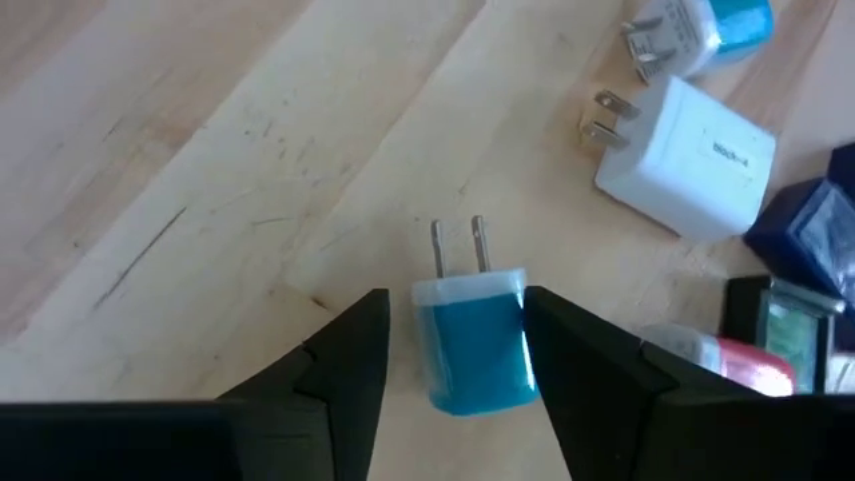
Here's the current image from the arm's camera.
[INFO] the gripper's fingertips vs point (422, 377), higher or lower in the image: higher
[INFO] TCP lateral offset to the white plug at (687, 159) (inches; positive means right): 2.8
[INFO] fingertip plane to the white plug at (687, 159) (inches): 1.5
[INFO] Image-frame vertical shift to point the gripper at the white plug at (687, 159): up
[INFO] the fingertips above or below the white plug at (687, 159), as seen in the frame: below
